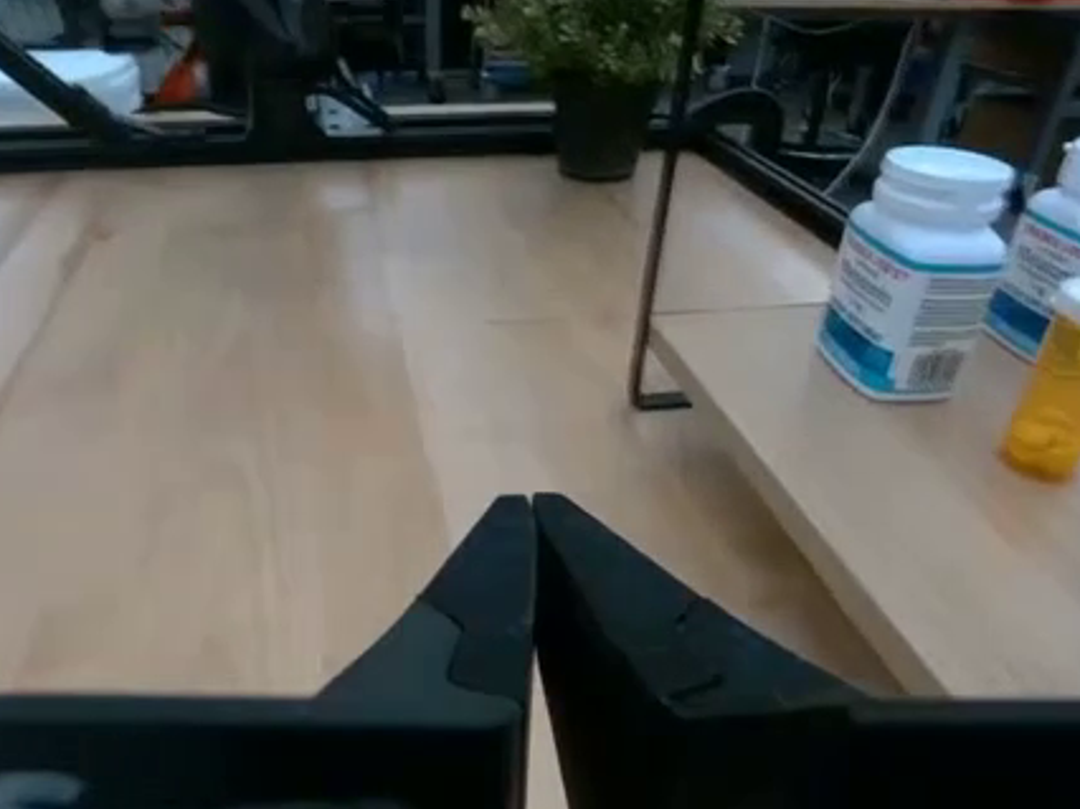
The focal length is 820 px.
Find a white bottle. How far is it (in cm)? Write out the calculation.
Position in the image: (919, 249)
Edge pixels: (884, 400), (947, 149)
Size in the image = √((947 - 884)² + (400 - 149)²) = 259 px
Physical size ≈ 8.9 cm
Depth = focal length × physical size / size in the image = 820 × 8.9 / 259 = 28.2 cm
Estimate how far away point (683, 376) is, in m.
0.328
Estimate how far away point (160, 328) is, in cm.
44.1
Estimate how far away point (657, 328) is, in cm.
35.2
